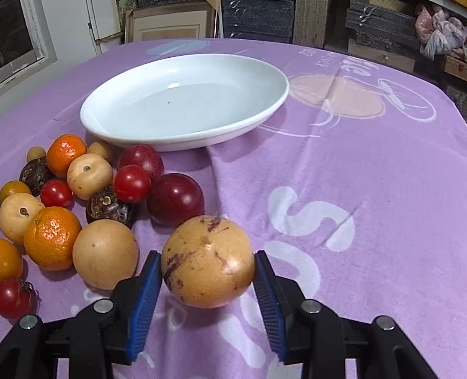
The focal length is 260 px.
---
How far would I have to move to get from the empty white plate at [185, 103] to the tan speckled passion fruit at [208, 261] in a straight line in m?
0.256
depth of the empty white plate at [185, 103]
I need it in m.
0.311
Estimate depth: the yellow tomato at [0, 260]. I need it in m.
0.124
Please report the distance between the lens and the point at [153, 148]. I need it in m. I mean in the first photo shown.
0.206
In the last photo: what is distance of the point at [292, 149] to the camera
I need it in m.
0.251
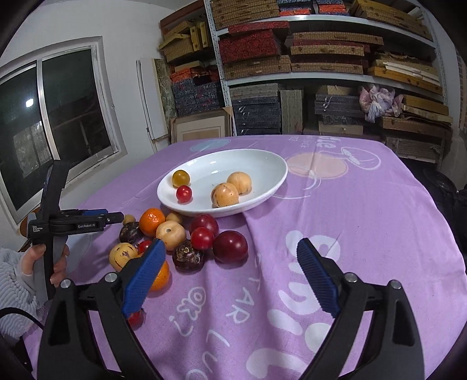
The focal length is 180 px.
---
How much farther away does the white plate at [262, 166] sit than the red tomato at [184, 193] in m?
0.075
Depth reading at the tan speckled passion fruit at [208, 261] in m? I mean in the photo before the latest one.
0.103
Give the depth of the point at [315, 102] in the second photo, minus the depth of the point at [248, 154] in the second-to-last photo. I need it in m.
0.814
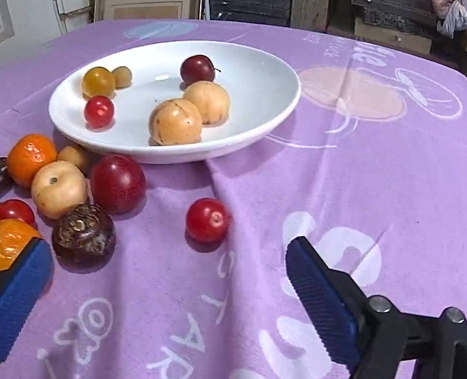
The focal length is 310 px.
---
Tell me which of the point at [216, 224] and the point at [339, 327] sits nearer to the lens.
point at [339, 327]
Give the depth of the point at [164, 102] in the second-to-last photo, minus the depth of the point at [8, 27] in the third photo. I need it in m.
0.532
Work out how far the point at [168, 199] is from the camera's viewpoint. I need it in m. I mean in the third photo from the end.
0.166
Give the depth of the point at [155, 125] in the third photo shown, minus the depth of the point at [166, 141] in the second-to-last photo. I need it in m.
-1.442
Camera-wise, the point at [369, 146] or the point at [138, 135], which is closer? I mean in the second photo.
point at [369, 146]
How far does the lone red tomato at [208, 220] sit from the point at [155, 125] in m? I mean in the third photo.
0.094
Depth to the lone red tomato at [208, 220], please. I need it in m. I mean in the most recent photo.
0.181
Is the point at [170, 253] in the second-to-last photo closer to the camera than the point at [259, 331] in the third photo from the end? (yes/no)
no
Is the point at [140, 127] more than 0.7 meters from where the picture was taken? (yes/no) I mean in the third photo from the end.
no
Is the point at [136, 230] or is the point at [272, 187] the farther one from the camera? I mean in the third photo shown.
point at [272, 187]
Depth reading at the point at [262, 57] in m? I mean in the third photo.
0.343
